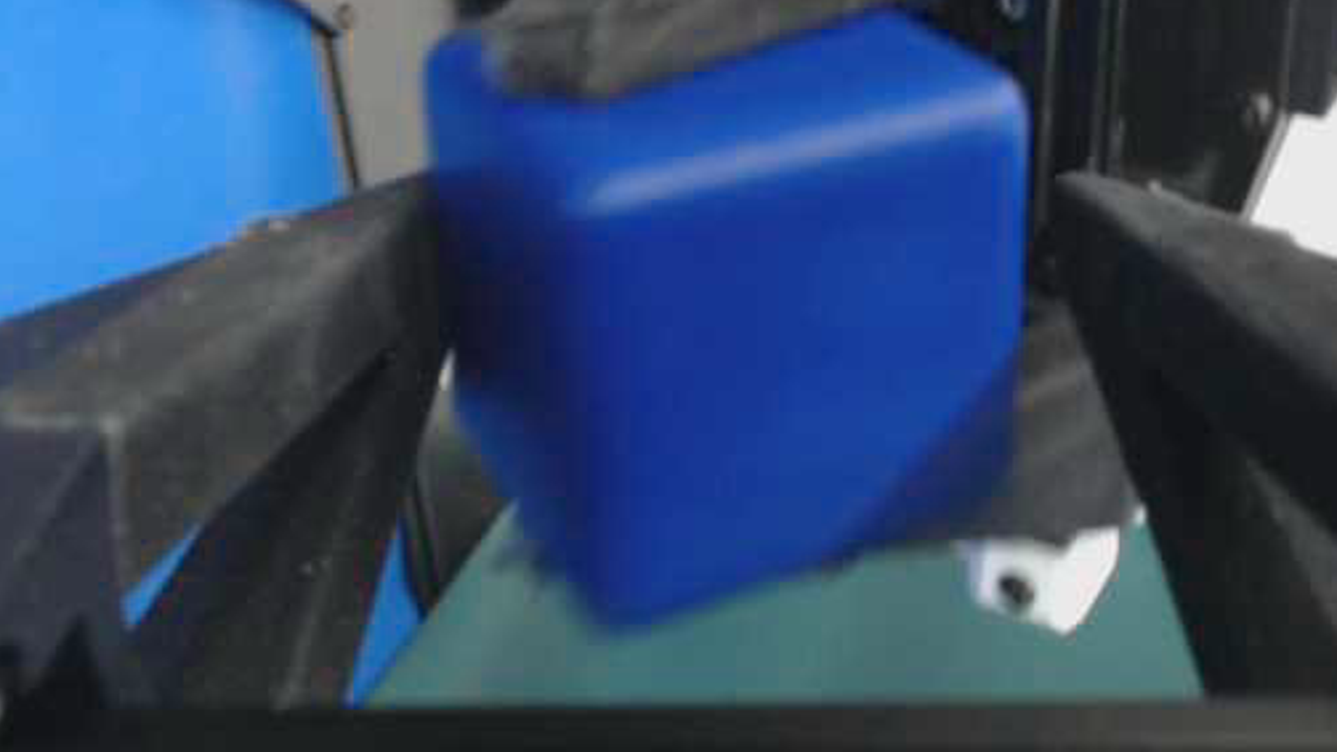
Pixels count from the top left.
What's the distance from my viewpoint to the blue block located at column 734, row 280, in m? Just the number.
0.125
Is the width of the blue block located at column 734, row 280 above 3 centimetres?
Yes
